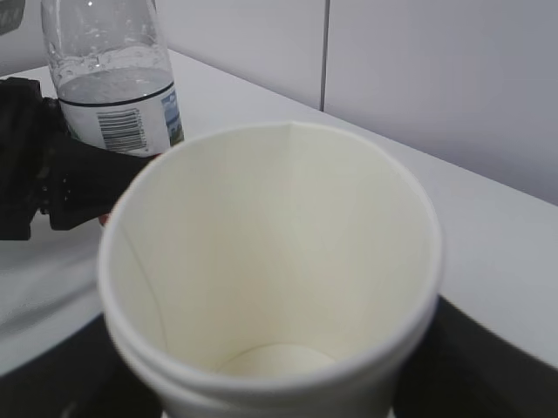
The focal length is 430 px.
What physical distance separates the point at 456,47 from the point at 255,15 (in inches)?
10.56

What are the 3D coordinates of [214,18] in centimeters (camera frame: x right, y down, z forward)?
(-9.5, -24.7, 60.8)

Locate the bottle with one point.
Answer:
(114, 78)

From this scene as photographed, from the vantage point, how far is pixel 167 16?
0.70 m

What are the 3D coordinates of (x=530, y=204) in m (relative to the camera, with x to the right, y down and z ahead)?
(0.199, 0.009, 0.344)

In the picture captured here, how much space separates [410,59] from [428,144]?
0.09m

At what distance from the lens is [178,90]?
0.59 m

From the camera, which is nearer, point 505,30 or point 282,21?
point 505,30

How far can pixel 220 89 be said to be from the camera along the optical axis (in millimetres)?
589

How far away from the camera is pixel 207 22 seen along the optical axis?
62.2cm

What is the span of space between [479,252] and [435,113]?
0.545ft

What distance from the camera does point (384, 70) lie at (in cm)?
43.9

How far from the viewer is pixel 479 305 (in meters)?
0.26

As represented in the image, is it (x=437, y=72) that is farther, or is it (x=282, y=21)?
(x=282, y=21)

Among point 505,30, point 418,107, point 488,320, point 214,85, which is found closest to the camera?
point 488,320

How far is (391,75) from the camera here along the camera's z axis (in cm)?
43.5

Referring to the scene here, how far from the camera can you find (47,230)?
0.35 m

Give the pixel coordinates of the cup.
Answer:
(270, 260)

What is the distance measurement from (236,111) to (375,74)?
172 millimetres
